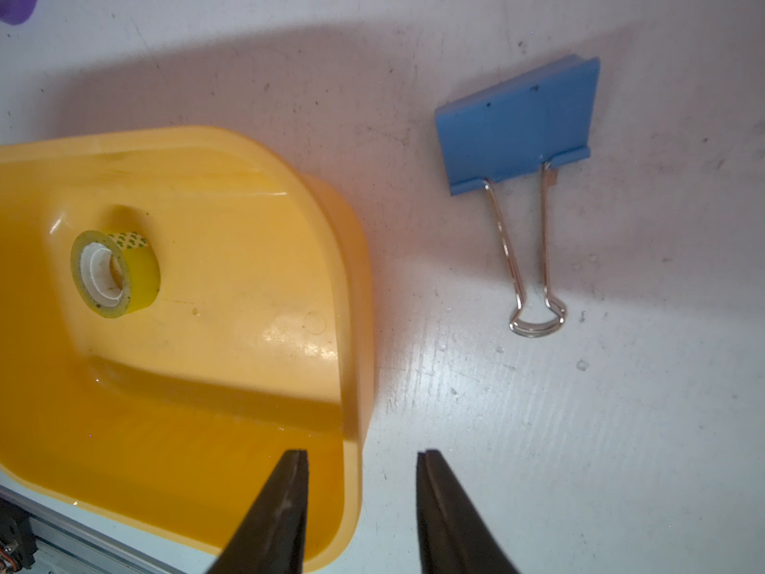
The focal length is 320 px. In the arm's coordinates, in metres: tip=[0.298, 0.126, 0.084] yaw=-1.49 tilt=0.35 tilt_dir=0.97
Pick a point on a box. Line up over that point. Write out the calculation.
Box: pixel (222, 348)
Spot straight below the gripper: (414, 357)
Error right in the picture ≈ -0.116 m
Error up in the picture ≈ -0.010 m (as if seen from straight overhead; perspective puts the point's pixel above the landing spot)
Picture right, in the arm's axes = (cos(yaw), sin(yaw)) = (cos(-1.49), sin(-1.49)) = (0.081, -0.997)
Picture up, in the arm's axes = (-sin(yaw), cos(yaw)) = (0.997, 0.081)
Move = error right × picture right + error up × picture up = -0.116 × (0.081, -0.997) + (-0.010) × (0.997, 0.081) = (-0.019, 0.115) m
Target = tip + move = (0.298, 0.126) + (-0.019, 0.115) = (0.279, 0.241) m
Length of the move = √((-0.019)² + 0.115²) = 0.117 m
Lined up before moving (within 0.02 m)? 0.117 ≥ 0.02, so no
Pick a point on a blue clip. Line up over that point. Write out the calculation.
Blue clip: pixel (518, 124)
Spot straight below the gripper: (414, 357)
Error right in the picture ≈ 0.037 m
Error up in the picture ≈ 0.097 m
Picture right, in the arm's axes = (cos(yaw), sin(yaw)) = (cos(-1.49), sin(-1.49)) = (0.081, -0.997)
Picture up, in the arm's axes = (-sin(yaw), cos(yaw)) = (0.997, 0.081)
Move = error right × picture right + error up × picture up = 0.037 × (0.081, -0.997) + 0.097 × (0.997, 0.081) = (0.100, -0.029) m
Target = tip + move = (0.298, 0.126) + (0.100, -0.029) = (0.398, 0.097) m
Length of the move = √(0.100² + (-0.029)²) = 0.104 m
Lined up before moving (within 0.02 m)? 0.104 ≥ 0.02, so no
